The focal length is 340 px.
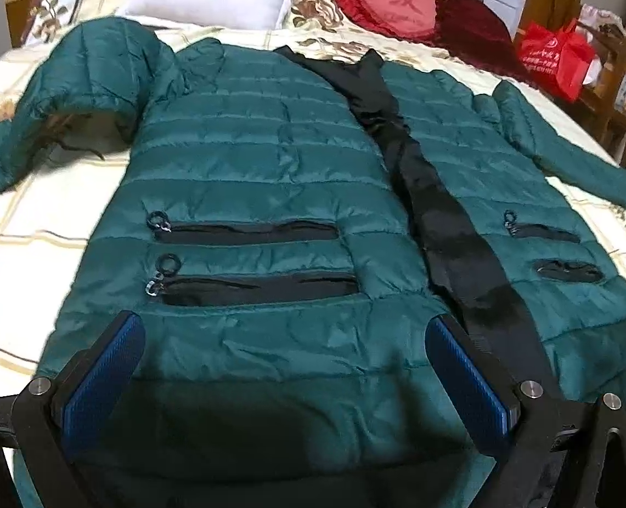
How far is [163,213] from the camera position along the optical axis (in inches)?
6.99

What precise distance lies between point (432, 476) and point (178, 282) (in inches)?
5.75

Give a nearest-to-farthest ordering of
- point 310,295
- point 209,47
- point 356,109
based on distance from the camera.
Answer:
point 310,295 → point 356,109 → point 209,47

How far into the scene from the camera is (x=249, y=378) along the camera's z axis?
13.0 centimetres

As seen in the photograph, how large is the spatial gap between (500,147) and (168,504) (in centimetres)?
44.3

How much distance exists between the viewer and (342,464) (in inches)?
4.43

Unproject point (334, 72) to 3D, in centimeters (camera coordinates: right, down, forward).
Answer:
(3.1, -22.2, 37.4)

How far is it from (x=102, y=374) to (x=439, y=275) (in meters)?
0.17

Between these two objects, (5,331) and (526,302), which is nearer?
(5,331)

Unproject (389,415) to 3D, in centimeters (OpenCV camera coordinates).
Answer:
(3.3, 6.8, 12.7)

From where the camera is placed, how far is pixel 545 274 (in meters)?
0.21

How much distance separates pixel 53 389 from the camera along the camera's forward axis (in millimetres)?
61

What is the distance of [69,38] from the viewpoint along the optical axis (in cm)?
19.5

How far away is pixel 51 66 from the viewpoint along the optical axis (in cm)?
17.9

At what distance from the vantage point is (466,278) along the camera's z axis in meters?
0.19

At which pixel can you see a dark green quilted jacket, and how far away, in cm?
(245, 150), 23.2 cm

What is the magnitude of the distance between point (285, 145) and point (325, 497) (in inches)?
8.99

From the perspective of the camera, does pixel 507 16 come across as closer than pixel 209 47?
No
